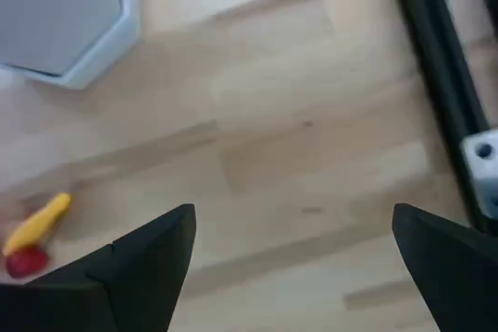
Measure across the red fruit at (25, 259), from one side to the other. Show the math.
Real size ≈ 2.0 cm
Edge pixels: (20, 249), (32, 273)
Size in the image = sqrt((32 - 20)^2 + (273 - 249)^2) = 27 px
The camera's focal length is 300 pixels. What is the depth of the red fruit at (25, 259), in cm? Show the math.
Depth = focal length * real size / size in the image = 300 * 2.0 / 27 = 22.2 cm
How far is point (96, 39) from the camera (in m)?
0.198
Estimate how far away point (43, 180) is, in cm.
23.2
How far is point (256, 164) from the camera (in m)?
0.217
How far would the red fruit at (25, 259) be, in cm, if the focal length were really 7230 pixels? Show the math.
Depth = focal length * real size / size in the image = 7230 * 2.0 / 27 = 535.6 cm
